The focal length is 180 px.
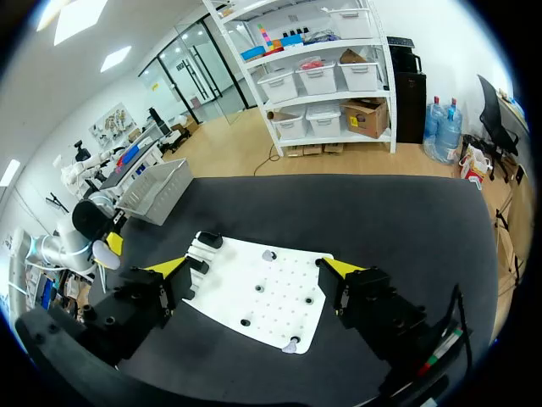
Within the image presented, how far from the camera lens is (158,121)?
10.924 feet

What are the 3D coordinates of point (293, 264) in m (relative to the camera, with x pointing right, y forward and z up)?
(0.052, 0.266, -0.106)

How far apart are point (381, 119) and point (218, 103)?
312.6 centimetres

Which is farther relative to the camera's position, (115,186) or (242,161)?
(242,161)

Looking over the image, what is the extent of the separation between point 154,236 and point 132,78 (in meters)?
5.170

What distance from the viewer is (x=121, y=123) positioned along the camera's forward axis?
3.173 meters

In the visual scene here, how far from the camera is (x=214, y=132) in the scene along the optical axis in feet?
10.488

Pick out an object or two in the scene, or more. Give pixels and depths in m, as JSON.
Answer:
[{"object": "basket", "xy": [162, 189], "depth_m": 0.482}, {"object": "board", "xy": [269, 292], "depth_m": 0.248}]

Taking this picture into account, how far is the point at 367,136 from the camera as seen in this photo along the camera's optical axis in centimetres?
129.1

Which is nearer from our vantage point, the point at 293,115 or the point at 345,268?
the point at 345,268

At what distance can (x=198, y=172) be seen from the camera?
2336 mm

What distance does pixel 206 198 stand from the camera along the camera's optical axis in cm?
49.2

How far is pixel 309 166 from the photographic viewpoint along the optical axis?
62.23 inches

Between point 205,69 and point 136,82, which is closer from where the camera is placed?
point 205,69

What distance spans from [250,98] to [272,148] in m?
1.987

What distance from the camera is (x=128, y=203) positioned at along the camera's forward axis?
634 mm

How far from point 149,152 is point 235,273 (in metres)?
1.817

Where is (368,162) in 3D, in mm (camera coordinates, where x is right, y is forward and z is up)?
(933, 1324, 306)
